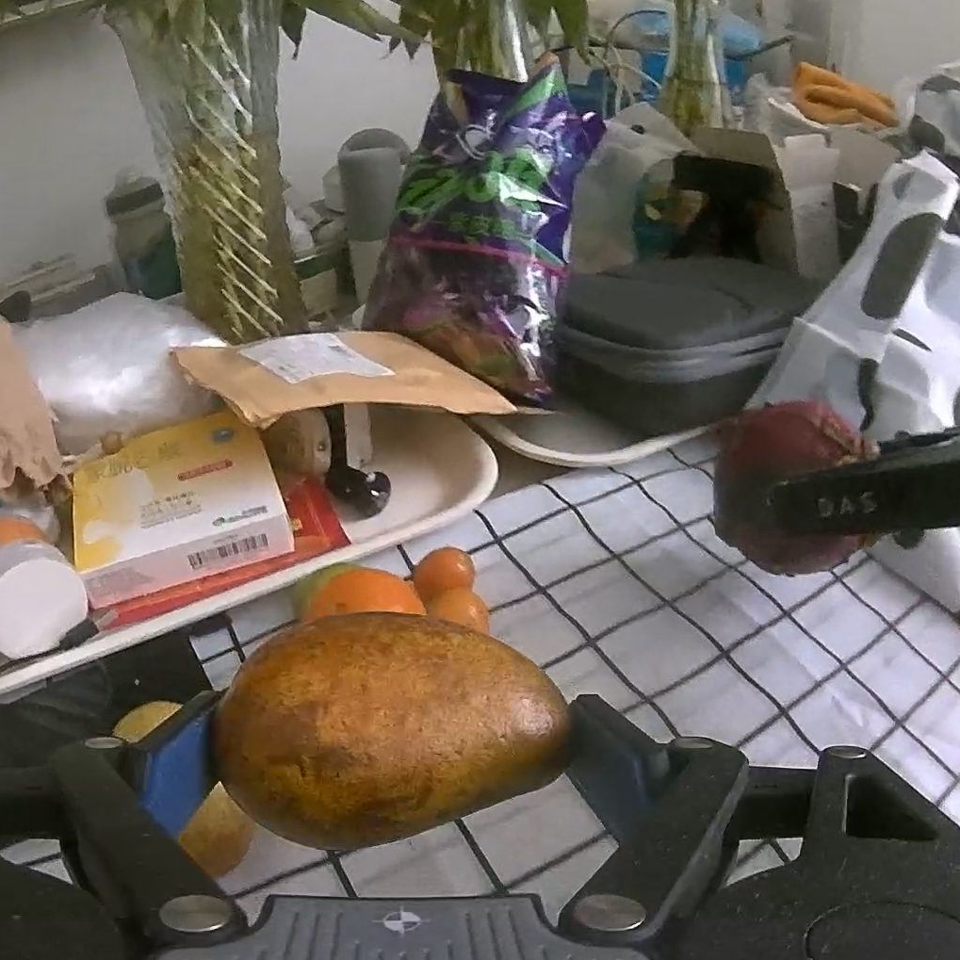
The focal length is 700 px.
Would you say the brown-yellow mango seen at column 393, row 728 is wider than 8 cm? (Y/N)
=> N
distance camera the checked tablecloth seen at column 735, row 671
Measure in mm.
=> 280 mm
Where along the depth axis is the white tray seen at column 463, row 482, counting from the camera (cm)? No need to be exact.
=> 38 cm
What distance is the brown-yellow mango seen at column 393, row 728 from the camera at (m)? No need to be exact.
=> 0.12 m
